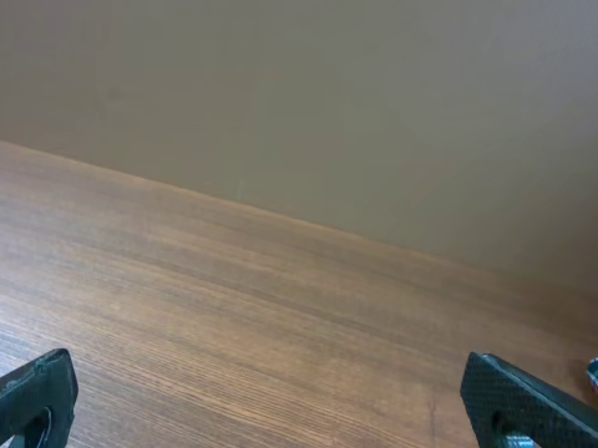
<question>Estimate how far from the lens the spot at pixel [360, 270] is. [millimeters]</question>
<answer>536 millimeters.</answer>
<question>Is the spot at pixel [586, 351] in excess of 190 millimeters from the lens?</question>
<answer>yes</answer>
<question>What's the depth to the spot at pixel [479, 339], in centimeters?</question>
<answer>I'd estimate 45.2 centimeters.</answer>
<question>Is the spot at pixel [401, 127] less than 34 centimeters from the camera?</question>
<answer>no</answer>
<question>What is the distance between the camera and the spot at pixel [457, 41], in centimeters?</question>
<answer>Maybe 50.0 centimeters.</answer>
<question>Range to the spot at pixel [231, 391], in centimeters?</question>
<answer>32.0 centimeters, roughly.</answer>
